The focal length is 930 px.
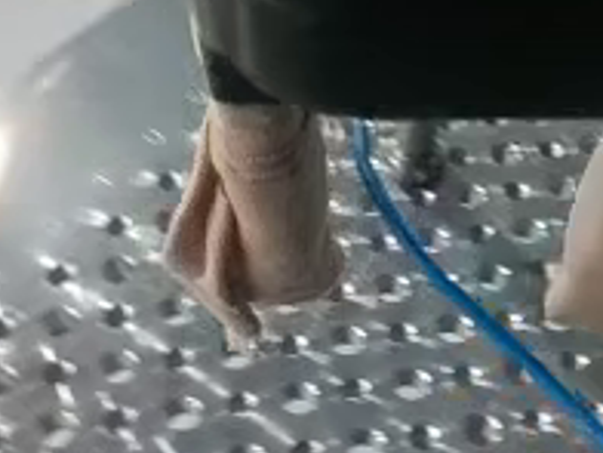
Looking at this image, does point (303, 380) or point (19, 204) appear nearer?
point (303, 380)

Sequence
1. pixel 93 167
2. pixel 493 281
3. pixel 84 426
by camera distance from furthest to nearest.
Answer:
pixel 93 167, pixel 493 281, pixel 84 426

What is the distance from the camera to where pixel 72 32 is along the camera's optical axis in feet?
1.005

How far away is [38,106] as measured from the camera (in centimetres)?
28.7

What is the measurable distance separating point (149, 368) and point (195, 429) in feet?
0.068

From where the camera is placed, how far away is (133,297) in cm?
24.9

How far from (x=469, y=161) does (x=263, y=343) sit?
8.4 centimetres

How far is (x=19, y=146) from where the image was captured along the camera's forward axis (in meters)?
0.278

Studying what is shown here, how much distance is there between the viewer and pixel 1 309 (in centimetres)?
24.7

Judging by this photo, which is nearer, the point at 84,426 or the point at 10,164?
the point at 84,426

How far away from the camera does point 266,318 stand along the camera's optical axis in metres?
0.245

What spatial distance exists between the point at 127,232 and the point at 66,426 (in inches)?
2.21

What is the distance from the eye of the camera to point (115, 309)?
247 mm

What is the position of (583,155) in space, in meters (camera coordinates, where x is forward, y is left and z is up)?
(0.277, -0.085, 0.022)

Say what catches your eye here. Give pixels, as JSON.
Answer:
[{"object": "blue cable", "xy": [509, 349]}]

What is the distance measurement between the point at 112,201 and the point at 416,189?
86 mm

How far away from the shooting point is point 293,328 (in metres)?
0.243

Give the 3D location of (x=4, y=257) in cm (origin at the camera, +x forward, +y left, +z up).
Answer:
(25.7, 7.8, -0.8)
